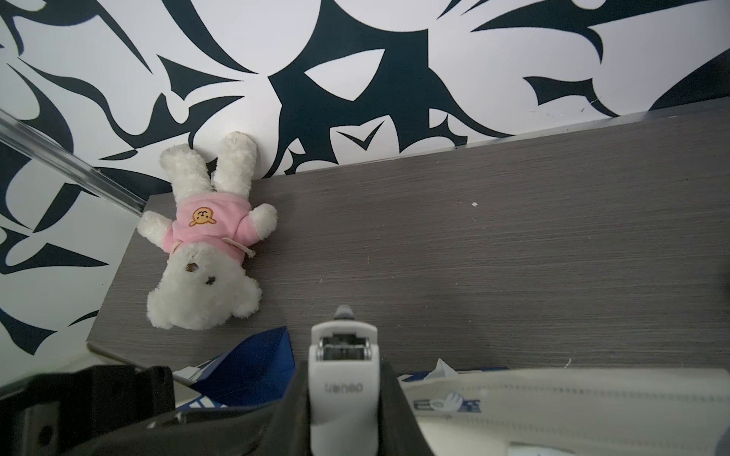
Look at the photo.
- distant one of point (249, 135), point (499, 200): point (249, 135)
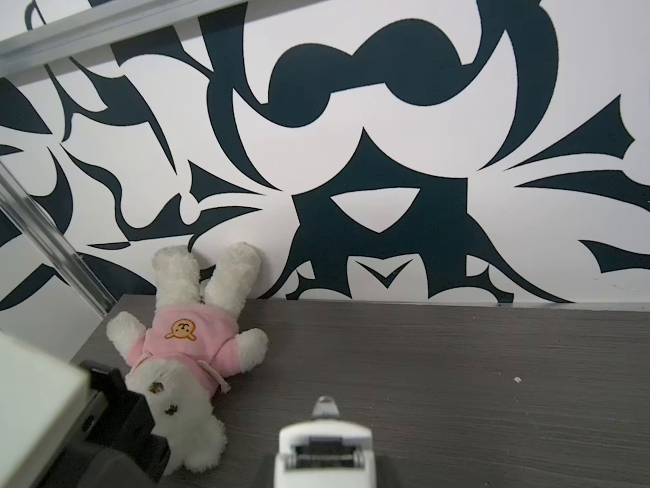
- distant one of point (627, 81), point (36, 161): point (36, 161)
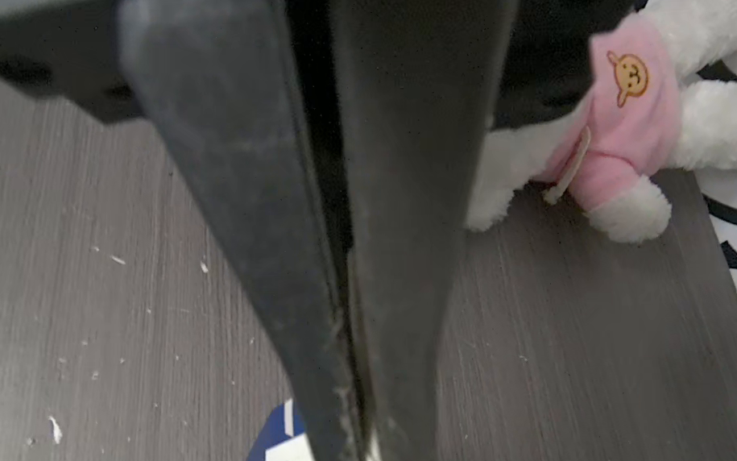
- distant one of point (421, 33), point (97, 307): point (97, 307)
